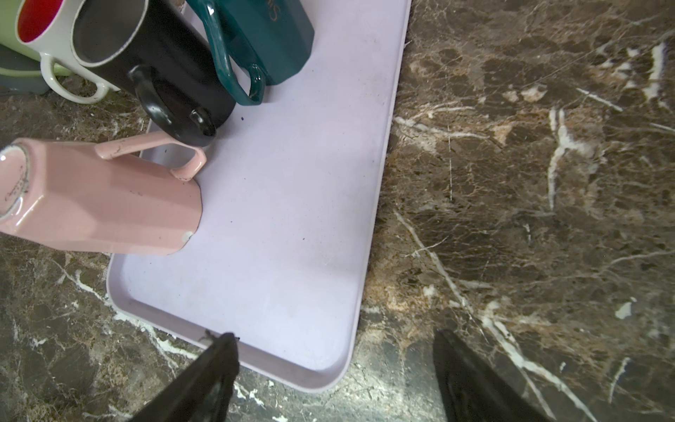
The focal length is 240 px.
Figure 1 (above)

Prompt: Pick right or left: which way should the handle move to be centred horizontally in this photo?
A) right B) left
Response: A)

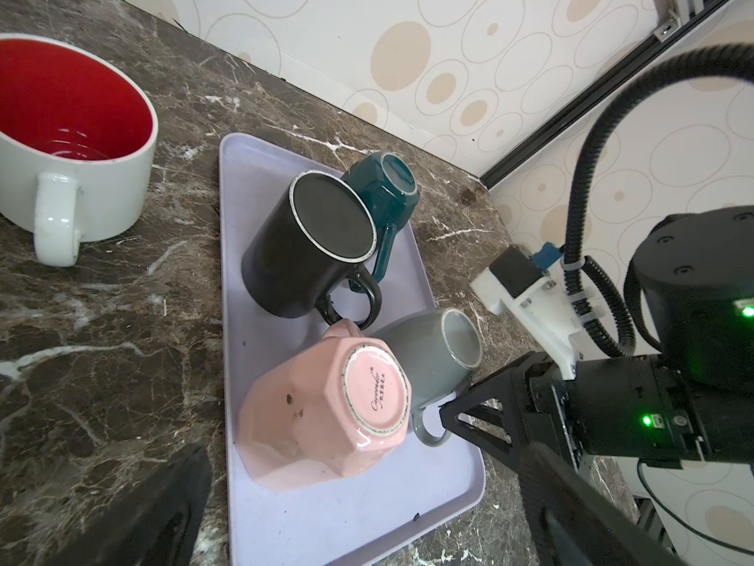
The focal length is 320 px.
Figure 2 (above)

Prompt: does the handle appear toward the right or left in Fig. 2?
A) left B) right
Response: A)

